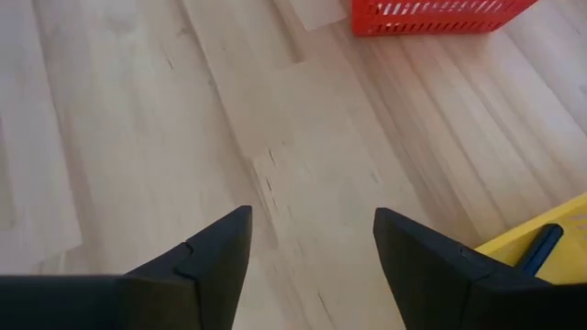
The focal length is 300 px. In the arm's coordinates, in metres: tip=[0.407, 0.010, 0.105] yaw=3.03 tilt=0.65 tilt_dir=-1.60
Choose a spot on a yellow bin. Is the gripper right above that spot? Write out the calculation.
Yellow bin: at (563, 270)
Spot straight below the gripper: (315, 235)
Offset right in the image ~ 0.171 m
Offset up in the image ~ -0.024 m
Image right, in the arm's axes = (cos(yaw), sin(yaw)) = (cos(3.03), sin(3.03)) = (-0.994, 0.111)
Image up, in the arm's axes = (-sin(yaw), cos(yaw)) = (-0.111, -0.994)
Move = offset right * image right + offset up * image up = 0.171 * (-0.994, 0.111) + (-0.024) * (-0.111, -0.994) = (-0.167, 0.043) m
Target = tip + move = (0.407, 0.010) + (-0.167, 0.043) = (0.240, 0.053) m
Length of the move = sqrt((-0.167)**2 + 0.043**2) = 0.172 m
Lined up (within 0.02 m)? 0.172 >= 0.02, so no
